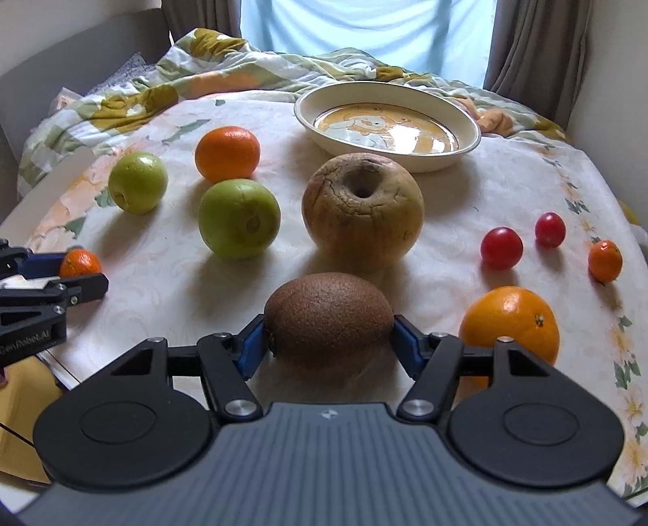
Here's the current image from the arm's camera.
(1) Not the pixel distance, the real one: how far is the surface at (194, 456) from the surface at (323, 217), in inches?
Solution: 5.2
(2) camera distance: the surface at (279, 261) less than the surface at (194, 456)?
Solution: no
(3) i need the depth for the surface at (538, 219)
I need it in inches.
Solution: 8.2
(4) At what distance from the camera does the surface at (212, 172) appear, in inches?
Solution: 9.0
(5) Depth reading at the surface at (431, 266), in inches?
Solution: 7.6
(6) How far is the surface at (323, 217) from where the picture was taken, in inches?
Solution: 6.2
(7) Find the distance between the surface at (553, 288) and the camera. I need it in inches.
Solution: 7.1
